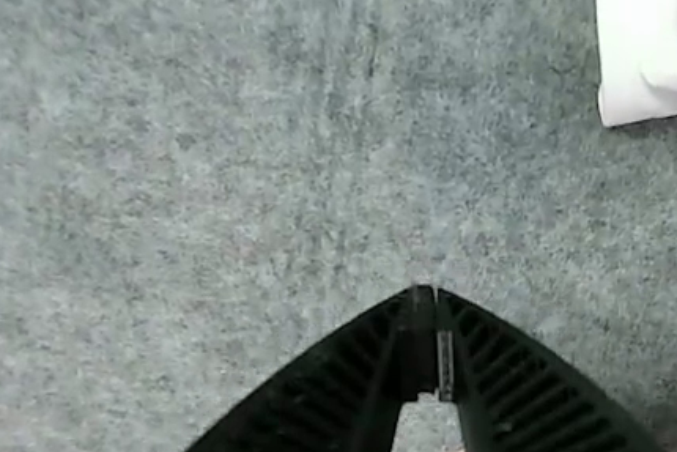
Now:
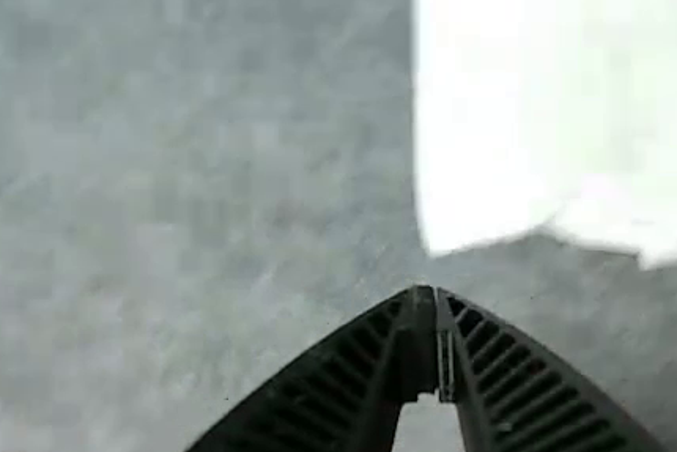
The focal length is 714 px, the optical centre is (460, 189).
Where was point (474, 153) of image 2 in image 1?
[659, 11]
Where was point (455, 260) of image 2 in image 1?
[614, 140]
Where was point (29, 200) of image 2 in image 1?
[137, 21]
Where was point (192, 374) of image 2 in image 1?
[293, 249]
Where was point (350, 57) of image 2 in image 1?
out of view
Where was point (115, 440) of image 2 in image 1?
[193, 320]
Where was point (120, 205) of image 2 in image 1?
[242, 37]
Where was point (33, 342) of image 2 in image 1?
[116, 195]
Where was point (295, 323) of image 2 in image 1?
[419, 199]
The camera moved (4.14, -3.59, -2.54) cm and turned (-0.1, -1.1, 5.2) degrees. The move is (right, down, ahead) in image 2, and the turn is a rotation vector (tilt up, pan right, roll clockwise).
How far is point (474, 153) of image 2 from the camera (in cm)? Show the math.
In image 1: (659, 11)
Lens distortion: small
With the camera's turn undone = (659, 11) rotated by (0.1, 1.1, -5.2) degrees = (657, -9)
Parallax in x = 657 - 474 = 183 px
Pixels from centre = 657 - 460 = 197 px
Depth = (focal length * move right - pixels from centre * move ahead) / parallax = (714 * 4.14 - 197 * (-2.54)) / 183 = (2955.96 - (-500.38)) / 183 = 3456.34 / 183 = 18.9 cm
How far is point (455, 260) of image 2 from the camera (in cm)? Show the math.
In image 1: (614, 140)
Lens distortion: small
With the camera's turn undone = (614, 140) rotated by (0.1, 1.1, -5.2) degrees = (623, 124)
Parallax in x = 623 - 455 = 168 px
Pixels from centre = 623 - 460 = 163 px
Depth = (focal length * move right - pixels from centre * move ahead) / parallax = (714 * 4.14 - 163 * (-2.54)) / 168 = (2955.96 - (-414.02)) / 168 = 3369.98 / 168 = 20.1 cm
